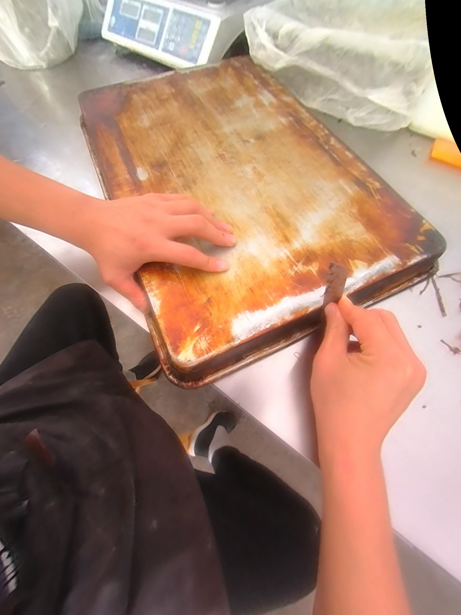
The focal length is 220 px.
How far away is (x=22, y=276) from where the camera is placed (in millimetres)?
1294

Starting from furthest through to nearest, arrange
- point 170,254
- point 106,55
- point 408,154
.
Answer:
point 106,55
point 408,154
point 170,254

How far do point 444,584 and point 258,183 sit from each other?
1.354 metres

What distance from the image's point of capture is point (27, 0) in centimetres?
48.3

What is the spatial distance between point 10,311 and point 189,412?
1104 millimetres

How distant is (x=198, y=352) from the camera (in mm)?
228

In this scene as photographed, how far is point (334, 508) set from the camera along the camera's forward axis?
0.581 feet

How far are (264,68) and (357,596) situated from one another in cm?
74.2

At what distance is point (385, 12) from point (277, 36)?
0.267 metres

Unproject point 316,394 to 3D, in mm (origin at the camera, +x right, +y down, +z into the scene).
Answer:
(79, 81, 207)

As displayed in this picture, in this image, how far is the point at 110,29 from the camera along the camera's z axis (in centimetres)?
57.1

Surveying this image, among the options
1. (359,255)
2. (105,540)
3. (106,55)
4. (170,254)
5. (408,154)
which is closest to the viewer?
(170,254)

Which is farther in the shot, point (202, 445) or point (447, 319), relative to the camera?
point (202, 445)

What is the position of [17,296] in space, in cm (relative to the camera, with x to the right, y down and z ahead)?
(-115.3, -6.0, 121.4)

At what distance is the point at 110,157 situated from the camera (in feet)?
1.145

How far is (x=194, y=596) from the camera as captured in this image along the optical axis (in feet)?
1.056

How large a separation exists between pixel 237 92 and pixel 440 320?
51.2 cm

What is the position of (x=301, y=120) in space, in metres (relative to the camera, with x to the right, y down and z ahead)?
(0.123, -0.325, 0.389)

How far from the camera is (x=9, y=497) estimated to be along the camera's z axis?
28.8 cm

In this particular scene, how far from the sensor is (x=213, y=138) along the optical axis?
36.7 cm

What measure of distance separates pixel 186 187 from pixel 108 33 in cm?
64.4

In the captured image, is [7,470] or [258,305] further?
[7,470]

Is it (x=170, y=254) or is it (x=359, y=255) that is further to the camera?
(x=359, y=255)
